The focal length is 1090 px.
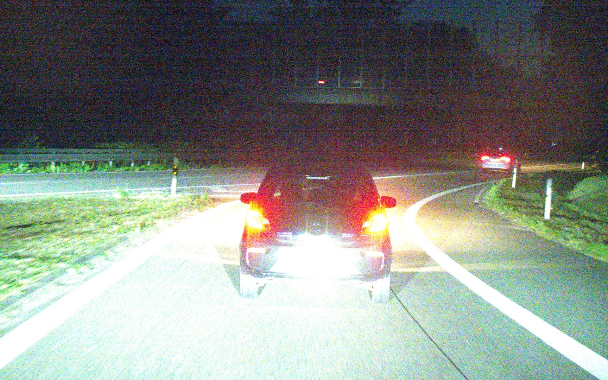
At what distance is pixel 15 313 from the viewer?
984cm

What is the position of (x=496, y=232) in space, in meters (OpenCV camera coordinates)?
(4.31, 1.02, 24.03)

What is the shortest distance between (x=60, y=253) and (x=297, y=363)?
750 centimetres

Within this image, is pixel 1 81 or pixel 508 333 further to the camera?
pixel 1 81

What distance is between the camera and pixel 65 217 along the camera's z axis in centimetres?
2216

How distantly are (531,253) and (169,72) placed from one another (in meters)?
60.0

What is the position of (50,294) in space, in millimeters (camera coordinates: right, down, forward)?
(-2607, 1121, 11267)

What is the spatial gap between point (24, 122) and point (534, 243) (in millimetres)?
54257

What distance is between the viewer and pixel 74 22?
7110 centimetres

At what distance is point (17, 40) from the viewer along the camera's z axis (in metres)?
67.4

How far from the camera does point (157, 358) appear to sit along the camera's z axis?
8.24m

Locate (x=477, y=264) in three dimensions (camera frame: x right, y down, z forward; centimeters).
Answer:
(269, 120, 1664)

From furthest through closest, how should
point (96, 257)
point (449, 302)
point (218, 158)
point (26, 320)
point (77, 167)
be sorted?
1. point (218, 158)
2. point (77, 167)
3. point (96, 257)
4. point (449, 302)
5. point (26, 320)

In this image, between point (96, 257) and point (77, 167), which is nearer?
point (96, 257)

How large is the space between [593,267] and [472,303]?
5.96 meters

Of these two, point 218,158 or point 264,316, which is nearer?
point 264,316

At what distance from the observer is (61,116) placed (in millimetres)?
73686

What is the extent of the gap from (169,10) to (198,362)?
71084mm

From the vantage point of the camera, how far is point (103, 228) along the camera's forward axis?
19102mm

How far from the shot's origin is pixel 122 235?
57.3ft

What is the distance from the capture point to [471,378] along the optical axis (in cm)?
782

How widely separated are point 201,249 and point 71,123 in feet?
197

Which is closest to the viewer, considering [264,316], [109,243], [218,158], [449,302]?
[264,316]
